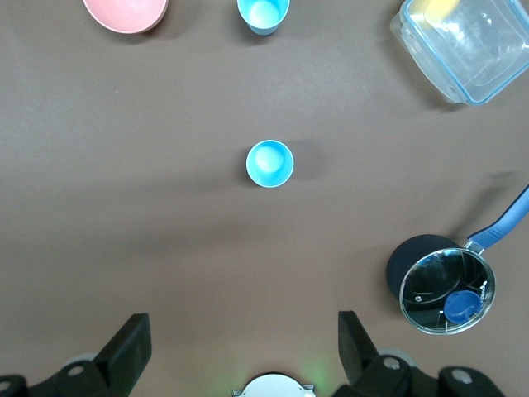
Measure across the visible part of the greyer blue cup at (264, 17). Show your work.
Physical size ≈ 6.5 cm
Endpoints: (243, 17), (283, 17)
Size in the image = 283 - 243 = 40 px
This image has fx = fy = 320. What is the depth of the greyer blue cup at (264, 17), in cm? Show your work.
Distance from the camera = focal length * physical size / size in the image = 320 * 6.5 / 40 = 52.0 cm
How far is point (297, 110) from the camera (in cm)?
57.5
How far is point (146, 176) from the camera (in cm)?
60.2
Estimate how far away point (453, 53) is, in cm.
49.4
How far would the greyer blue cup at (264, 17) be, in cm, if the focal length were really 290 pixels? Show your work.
Distance from the camera = focal length * physical size / size in the image = 290 * 6.5 / 40 = 47.1 cm
